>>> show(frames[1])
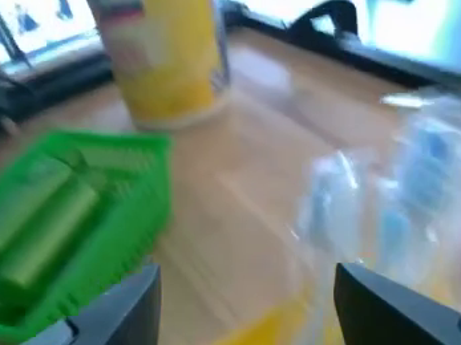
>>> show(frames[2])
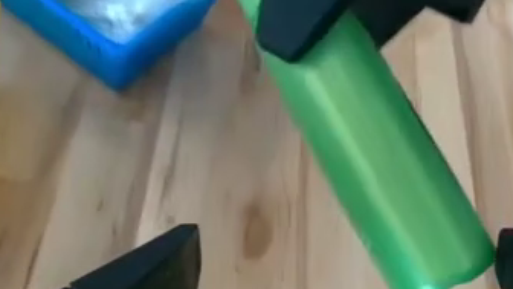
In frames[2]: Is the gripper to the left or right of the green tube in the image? Left.
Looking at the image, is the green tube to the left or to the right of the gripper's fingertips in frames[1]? Left.
